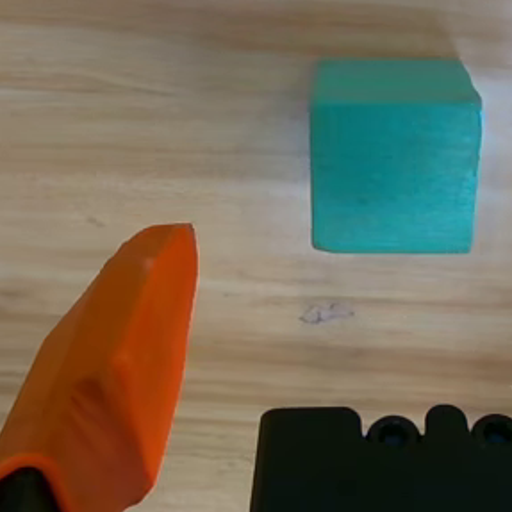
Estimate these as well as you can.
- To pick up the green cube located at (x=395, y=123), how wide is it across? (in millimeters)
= 39
